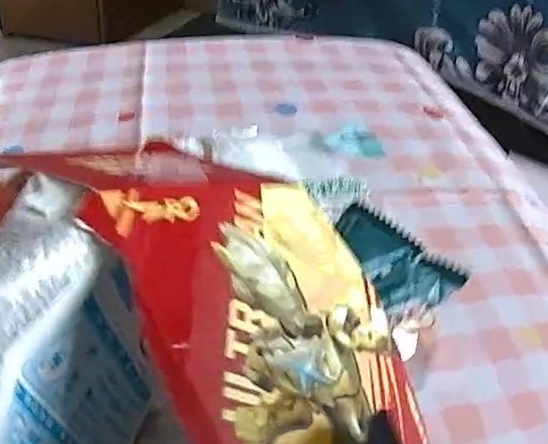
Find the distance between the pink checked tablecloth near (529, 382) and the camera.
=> 177 millimeters.
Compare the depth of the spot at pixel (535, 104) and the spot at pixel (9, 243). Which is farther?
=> The spot at pixel (535, 104).
